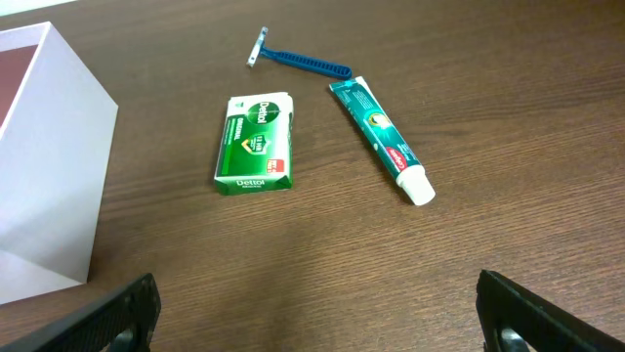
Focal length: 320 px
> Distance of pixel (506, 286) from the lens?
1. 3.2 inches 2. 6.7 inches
1
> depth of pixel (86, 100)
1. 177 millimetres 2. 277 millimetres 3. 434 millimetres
2
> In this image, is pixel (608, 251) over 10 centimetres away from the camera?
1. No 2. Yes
2
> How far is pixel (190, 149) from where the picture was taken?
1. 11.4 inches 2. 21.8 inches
1
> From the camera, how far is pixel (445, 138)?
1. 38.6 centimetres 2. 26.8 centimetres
2
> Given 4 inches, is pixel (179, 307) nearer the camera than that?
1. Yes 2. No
2
